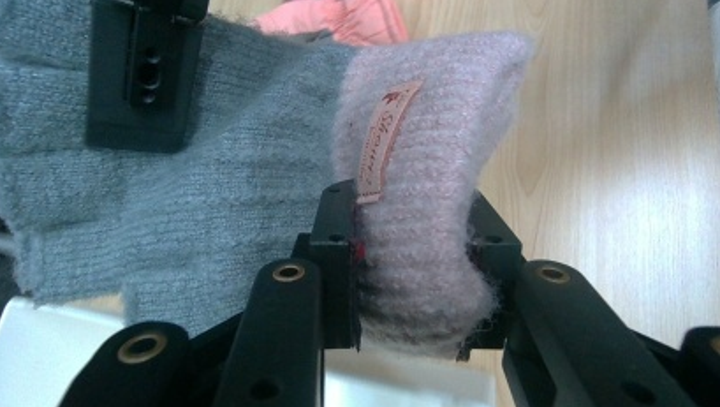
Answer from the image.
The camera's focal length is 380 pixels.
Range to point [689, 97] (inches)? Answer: 11.1 inches
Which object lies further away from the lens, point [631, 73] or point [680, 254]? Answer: point [631, 73]
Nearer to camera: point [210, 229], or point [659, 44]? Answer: point [210, 229]
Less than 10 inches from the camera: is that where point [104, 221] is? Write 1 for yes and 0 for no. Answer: 1
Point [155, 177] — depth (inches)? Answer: 5.1 inches
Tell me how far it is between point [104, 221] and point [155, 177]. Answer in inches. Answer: 0.8 inches
